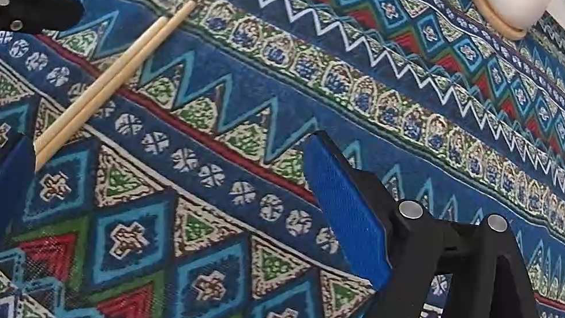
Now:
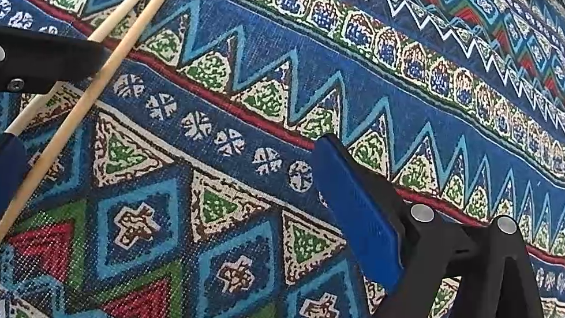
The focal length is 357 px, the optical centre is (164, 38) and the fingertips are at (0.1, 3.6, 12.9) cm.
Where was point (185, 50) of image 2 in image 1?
[179, 95]
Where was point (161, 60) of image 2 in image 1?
[158, 104]
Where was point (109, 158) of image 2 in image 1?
[109, 184]
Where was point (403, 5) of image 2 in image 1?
[383, 55]
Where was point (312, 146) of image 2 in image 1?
[283, 181]
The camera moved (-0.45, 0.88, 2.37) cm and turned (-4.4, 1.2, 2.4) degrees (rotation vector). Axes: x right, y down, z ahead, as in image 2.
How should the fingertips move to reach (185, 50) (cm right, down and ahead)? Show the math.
Match in image 1: (179, 95)
Lens distortion: small
Corrected for the turn = (179, 95) rotated by (4.4, -1.2, -2.4) degrees = (173, 67)
Disparity in y = 67 - 50 = 17 px
Pixels from centre = 67 - 38 = 29 px
Depth = (focal length * move down - pixels from centre * move ahead) / disparity = (357 * 0.88 - 29 * 2.37) / 17 = (314.16 - 68.73) / 17 = 245.43 / 17 = 14.4 cm
Right of the camera = (x - centre x) * depth / focal length = (185 - 164) * 14.4 / 357 = 0.8 cm
Down from the camera = (y - centre y) * depth / focal length = (50 - 38) * 14.4 / 357 = 0.5 cm
From the fingertips = (right, down, depth) - fingertips = (0.8, 0.5, 14.4) - (0.1, 3.6, 12.9) = (0.7, -3.1, 1.5) cm
Between the fingers? no
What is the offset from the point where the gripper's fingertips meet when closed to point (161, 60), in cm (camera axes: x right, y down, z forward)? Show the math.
Match in image 1: (158, 104)
Lens distortion: small
Corrected for the turn = (158, 104) rotated by (4.4, -1.2, -2.4) degrees = (153, 76)
Disparity in y = 76 - 60 = 16 px
Pixels from centre = 76 - 38 = 38 px
Depth = (focal length * move down - pixels from centre * move ahead) / disparity = (357 * 0.88 - 38 * 2.37) / 16 = (314.16 - 90.06) / 16 = 224.1 / 16 = 14.0 cm
Right of the camera = (x - centre x) * depth / focal length = (161 - 164) * 14.0 / 357 = -0.1 cm
Down from the camera = (y - centre y) * depth / focal length = (60 - 38) * 14.0 / 357 = 0.9 cm
From the fingertips = (right, down, depth) - fingertips = (-0.1, 0.9, 14.0) - (0.1, 3.6, 12.9) = (-0.2, -2.7, 1.1) cm
Between the fingers? no
